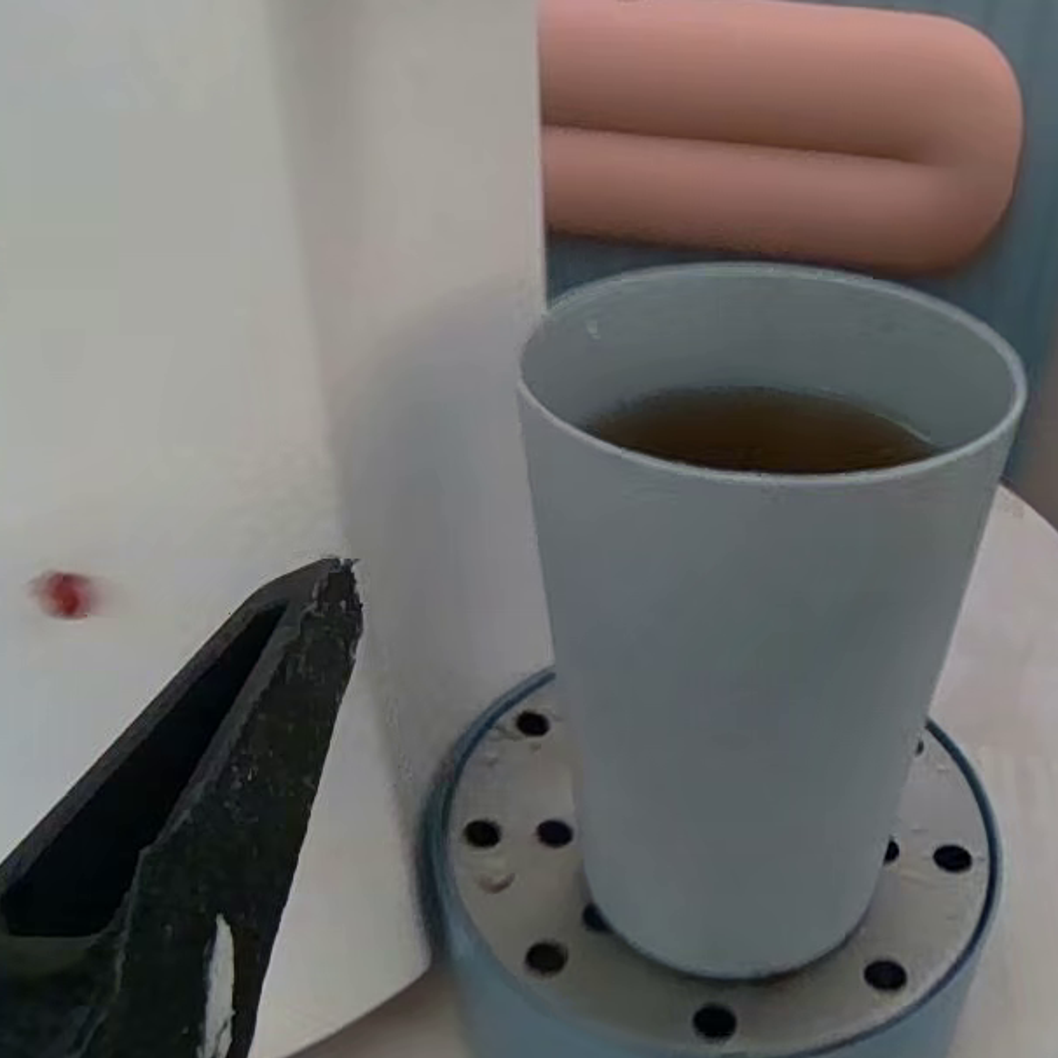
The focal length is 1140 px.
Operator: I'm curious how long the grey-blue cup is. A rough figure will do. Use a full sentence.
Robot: The estimate for the length of the grey-blue cup is 13 centimeters.
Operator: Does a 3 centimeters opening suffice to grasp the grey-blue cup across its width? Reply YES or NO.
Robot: NO
